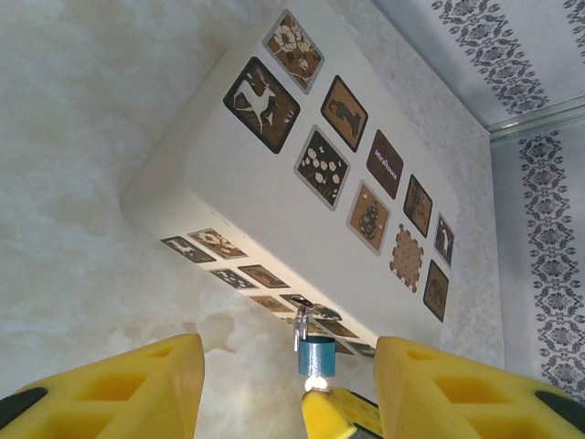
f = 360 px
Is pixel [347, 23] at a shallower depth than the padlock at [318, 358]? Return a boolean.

false

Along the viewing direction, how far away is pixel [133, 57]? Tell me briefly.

Close to 23.1 cm.

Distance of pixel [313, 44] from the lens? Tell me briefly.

22.1 cm, roughly.

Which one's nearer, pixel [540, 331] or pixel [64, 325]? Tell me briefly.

Pixel [64, 325].

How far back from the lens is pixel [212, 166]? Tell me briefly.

It's about 15.9 cm away.

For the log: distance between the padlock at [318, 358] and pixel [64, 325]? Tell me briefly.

roughly 14.8 cm

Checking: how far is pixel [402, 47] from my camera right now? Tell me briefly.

Its depth is about 50.9 cm.

